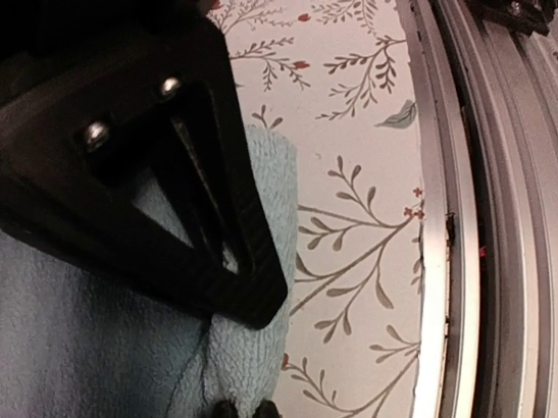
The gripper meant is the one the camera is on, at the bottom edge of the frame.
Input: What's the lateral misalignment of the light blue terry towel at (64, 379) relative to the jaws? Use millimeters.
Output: Left 64 millimeters
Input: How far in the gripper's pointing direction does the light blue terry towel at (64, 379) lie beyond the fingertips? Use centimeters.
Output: About 1.2 centimeters
